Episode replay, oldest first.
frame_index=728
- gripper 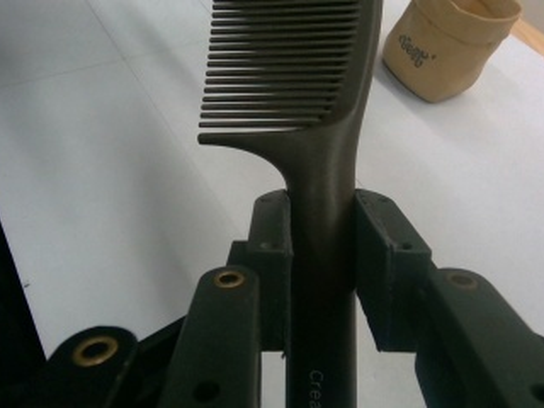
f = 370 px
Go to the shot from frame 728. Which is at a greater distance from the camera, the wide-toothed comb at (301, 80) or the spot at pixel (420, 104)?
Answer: The spot at pixel (420, 104) lies farther out.
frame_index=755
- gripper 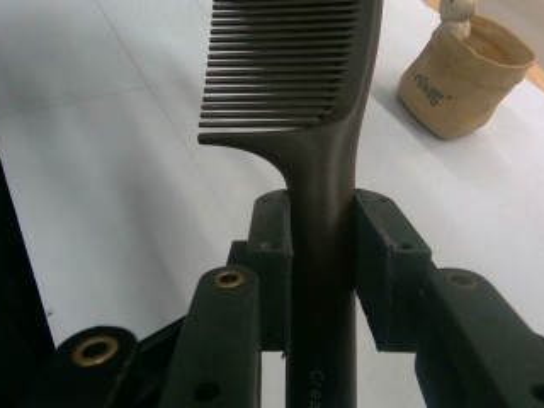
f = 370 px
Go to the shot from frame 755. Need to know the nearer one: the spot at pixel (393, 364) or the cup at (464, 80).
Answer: Should be the spot at pixel (393, 364).
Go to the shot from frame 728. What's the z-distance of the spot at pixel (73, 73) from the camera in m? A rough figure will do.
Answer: Roughly 0.27 m from the viewpoint.
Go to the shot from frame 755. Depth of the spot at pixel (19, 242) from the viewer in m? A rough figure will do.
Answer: Around 0.28 m.
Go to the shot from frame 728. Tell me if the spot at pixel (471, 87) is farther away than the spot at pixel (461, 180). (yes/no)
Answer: Yes
